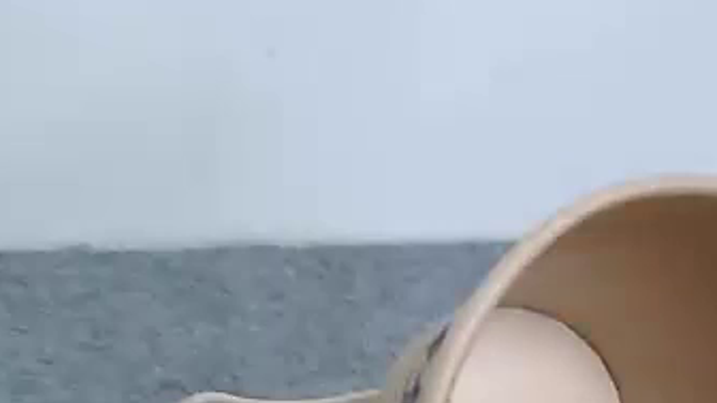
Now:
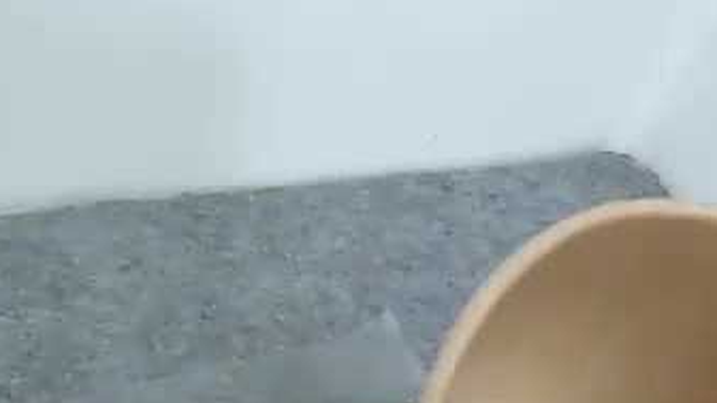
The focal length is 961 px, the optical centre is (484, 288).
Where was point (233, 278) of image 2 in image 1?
[354, 313]
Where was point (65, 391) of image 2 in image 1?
[224, 389]
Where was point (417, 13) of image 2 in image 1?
[519, 104]
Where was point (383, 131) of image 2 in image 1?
[481, 202]
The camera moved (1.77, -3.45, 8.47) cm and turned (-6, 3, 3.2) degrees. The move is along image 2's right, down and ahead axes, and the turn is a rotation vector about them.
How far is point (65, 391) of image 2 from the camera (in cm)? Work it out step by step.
In image 1: (224, 389)
Lens distortion: small
With the camera's turn undone = (224, 389) rotated by (6, -3, -3.2) degrees = (174, 305)
Disparity in x = 174 - 65 = 109 px
Pixels from centre = 174 - 484 = -310 px
Depth = (focal length * move right - pixels from centre * move ahead) / disparity = (961 * 1.77 - (-310) * 8.47) / 109 = (1700.97 - (-2625.7)) / 109 = 4326.67 / 109 = 39.7 cm
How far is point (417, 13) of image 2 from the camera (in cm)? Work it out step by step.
In image 1: (519, 104)
Lens distortion: small
With the camera's turn undone = (519, 104) rotated by (6, -3, -3.2) degrees = (455, -3)
Disparity in x = 455 - 417 = 38 px
Pixels from centre = 455 - 484 = -29 px
Depth = (focal length * move right - pixels from centre * move ahead) / disparity = (961 * 1.77 - (-29) * 8.47) / 38 = (1700.97 - (-245.63)) / 38 = 1946.6 / 38 = 51.2 cm
